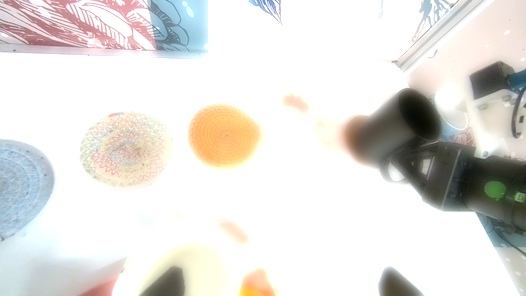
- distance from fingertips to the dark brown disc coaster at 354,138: 34cm
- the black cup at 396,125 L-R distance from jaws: right 18cm
